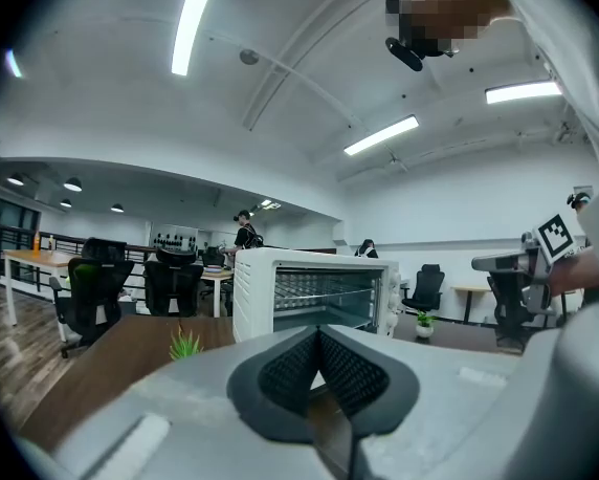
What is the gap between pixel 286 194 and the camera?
292.1 cm

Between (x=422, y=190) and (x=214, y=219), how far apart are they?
205.01 inches

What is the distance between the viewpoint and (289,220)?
5170mm

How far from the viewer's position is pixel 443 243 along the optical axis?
6.760 feet

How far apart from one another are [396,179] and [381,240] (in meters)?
1.300

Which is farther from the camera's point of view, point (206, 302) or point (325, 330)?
point (206, 302)

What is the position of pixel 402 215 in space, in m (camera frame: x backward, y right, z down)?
(-2.656, 1.965, -0.485)

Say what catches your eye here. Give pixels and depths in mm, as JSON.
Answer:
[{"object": "toaster oven", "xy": [314, 293], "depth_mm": 563}]

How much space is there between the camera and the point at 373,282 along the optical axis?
41.4 centimetres

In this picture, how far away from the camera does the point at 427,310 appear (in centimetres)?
186.4

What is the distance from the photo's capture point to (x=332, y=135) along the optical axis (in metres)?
2.586

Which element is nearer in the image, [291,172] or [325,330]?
[325,330]

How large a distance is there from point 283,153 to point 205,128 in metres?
1.460

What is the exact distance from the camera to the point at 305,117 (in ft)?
7.495

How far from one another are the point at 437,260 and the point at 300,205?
2.709 meters

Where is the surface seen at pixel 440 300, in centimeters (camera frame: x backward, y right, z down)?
(-196.6, 233.9, 100.9)

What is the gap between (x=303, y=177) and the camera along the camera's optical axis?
313.1 cm

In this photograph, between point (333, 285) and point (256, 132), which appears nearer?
point (333, 285)
